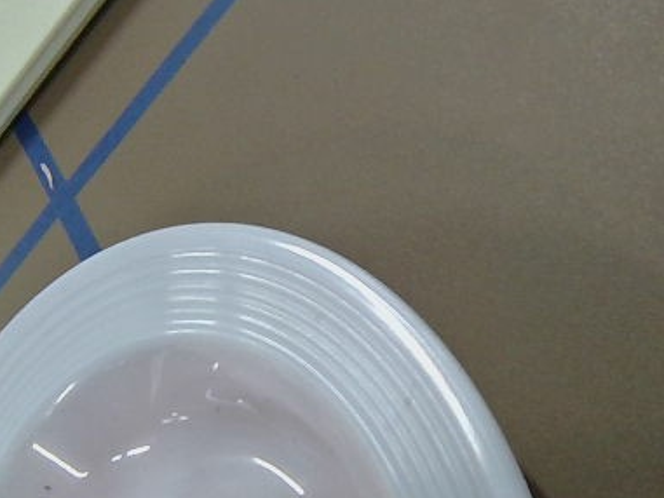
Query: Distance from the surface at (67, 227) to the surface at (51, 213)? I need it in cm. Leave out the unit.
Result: 1.3
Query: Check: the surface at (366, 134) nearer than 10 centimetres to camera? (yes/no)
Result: No.
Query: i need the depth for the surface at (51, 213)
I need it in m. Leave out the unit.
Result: 0.317
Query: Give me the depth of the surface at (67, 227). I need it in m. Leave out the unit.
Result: 0.308
